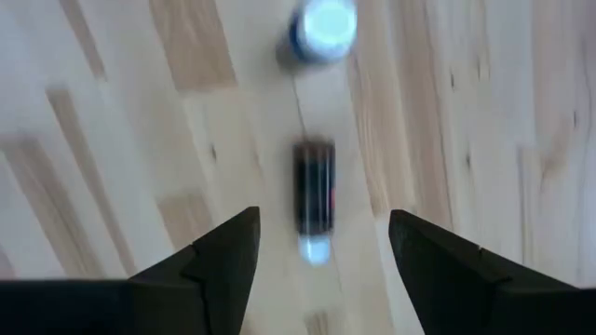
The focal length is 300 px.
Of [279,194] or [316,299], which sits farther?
[316,299]

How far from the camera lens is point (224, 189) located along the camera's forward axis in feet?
0.830

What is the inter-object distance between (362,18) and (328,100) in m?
0.070

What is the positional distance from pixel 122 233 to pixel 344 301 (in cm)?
21.0

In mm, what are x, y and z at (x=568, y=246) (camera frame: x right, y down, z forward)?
(296, 84, 332)

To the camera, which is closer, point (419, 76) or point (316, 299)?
point (419, 76)

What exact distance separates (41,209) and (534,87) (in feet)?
1.424

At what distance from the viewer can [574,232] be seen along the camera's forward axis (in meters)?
0.329

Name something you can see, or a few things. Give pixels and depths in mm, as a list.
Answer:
- desk (140,111): 229 mm

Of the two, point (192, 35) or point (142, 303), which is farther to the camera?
point (192, 35)

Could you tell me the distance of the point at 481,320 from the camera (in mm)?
61

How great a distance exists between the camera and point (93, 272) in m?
0.249

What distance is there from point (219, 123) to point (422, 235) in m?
0.194

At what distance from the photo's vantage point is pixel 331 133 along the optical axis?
0.846ft

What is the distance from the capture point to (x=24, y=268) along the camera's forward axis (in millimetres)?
239

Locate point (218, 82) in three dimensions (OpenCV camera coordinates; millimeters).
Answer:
(-63, -68, 233)

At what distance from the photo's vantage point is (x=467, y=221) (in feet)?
0.991

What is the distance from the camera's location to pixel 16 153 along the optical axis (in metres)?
0.220
